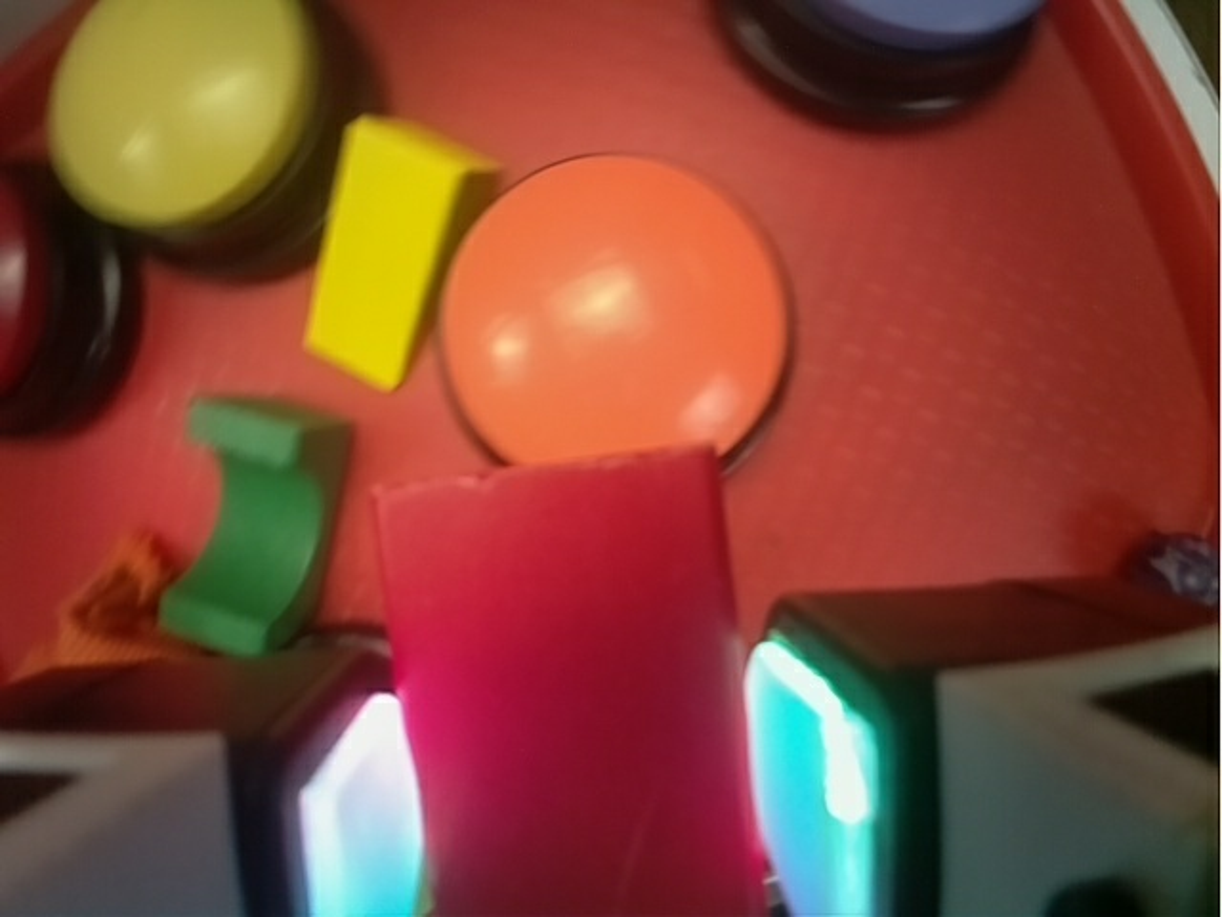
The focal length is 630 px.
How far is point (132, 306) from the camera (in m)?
0.177
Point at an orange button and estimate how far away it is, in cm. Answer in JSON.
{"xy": [617, 314], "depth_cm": 13.2}
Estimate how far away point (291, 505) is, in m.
0.161
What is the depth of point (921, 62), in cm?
13.1
